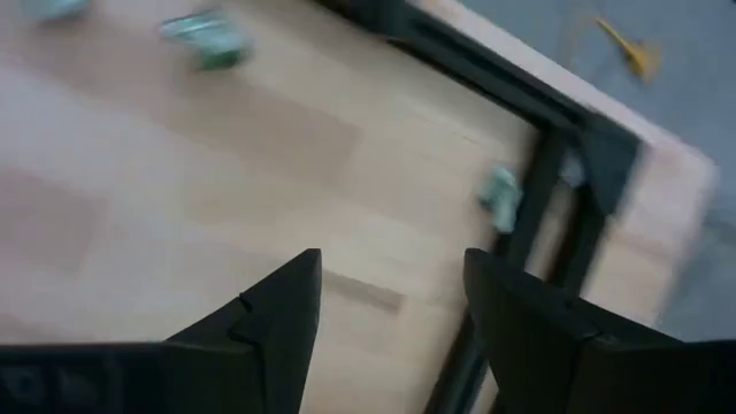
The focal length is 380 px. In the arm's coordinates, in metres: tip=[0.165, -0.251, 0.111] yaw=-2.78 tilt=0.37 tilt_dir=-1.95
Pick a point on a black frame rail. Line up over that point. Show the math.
Black frame rail: pixel (579, 132)
Going straight down, the gripper lands at: (330, 217)
Gap right in the picture ≈ 0.165 m
Gap up in the picture ≈ 0.054 m
Picture right, in the arm's axes = (cos(yaw), sin(yaw)) = (cos(-2.78), sin(-2.78)) = (-0.935, -0.354)
Picture up, in the arm's axes = (-sin(yaw), cos(yaw)) = (0.354, -0.935)
Move = gap right × picture right + gap up × picture up = 0.165 × (-0.935, -0.354) + 0.054 × (0.354, -0.935) = (-0.135, -0.109) m
Goal = tip + move = (0.165, -0.251) + (-0.135, -0.109) = (0.030, -0.360) m
Length of the move = √((-0.135)² + (-0.109)²) = 0.174 m
Lined up to begin with (within 0.02 m)? 0.174 ≥ 0.02, so no
